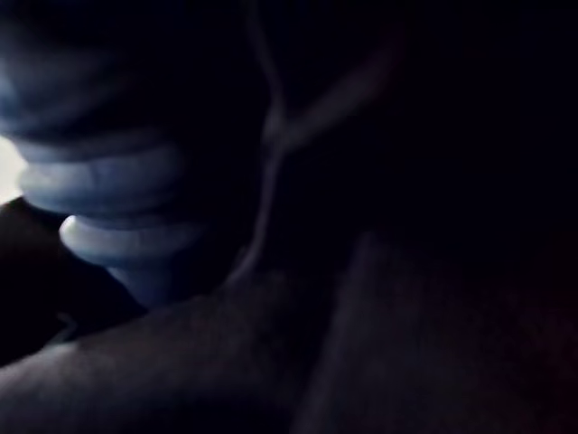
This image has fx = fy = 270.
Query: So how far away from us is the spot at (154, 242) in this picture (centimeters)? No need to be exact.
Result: 6 centimeters
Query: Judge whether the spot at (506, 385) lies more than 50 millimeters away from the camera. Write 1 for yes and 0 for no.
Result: 1
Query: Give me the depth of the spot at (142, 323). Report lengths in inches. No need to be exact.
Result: 2 inches
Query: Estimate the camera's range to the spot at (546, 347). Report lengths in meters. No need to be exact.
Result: 0.06 meters
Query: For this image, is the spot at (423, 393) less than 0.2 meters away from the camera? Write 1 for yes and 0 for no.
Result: 1
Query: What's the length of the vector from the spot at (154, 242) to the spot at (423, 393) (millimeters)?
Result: 70 millimeters
